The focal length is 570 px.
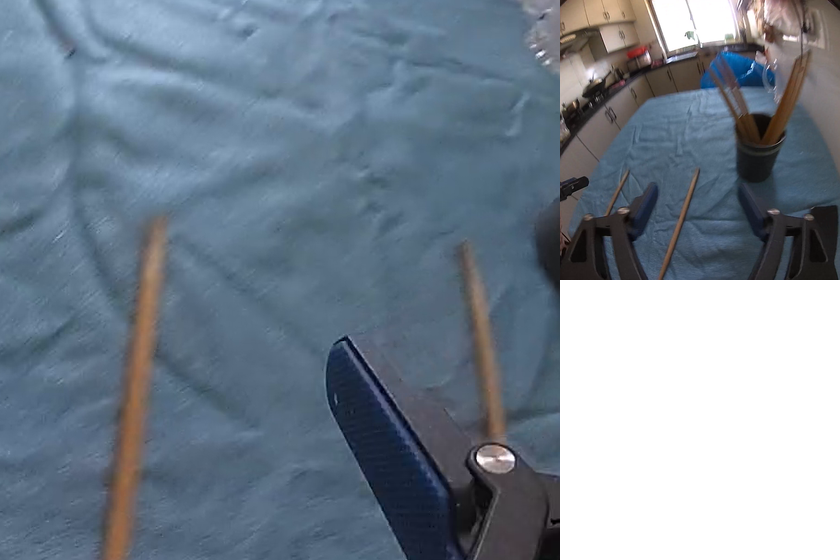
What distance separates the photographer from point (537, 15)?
0.556m

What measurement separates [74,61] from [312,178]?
14.3cm

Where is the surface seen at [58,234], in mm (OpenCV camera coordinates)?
(-91, -18, 221)

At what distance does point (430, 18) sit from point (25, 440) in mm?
469

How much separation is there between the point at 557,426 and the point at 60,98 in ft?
1.084

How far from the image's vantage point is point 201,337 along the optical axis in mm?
230

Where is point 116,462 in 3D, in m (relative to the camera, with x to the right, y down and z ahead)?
(-0.055, 0.067, 0.191)

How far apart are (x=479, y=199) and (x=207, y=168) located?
193 millimetres

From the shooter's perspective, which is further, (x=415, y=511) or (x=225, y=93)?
(x=225, y=93)

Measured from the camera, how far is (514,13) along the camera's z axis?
58.4cm

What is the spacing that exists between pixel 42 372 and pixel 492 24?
55.2 cm

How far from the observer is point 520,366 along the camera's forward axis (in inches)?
12.06

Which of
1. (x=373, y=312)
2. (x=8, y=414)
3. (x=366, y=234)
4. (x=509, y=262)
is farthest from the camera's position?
(x=509, y=262)

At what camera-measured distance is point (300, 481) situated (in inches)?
8.67

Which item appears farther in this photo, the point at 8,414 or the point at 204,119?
the point at 204,119

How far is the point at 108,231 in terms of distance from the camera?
0.232 m

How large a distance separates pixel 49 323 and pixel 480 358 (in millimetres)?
217

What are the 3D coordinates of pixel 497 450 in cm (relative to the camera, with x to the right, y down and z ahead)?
(3.6, 2.8, 8.5)

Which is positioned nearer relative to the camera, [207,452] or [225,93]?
[207,452]

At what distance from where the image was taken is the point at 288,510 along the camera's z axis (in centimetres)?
21.3

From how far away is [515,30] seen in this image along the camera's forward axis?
1.828 feet

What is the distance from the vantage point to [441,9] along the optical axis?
0.490 m

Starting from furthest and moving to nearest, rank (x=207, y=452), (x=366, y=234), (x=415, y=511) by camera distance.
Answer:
(x=366, y=234) > (x=207, y=452) > (x=415, y=511)
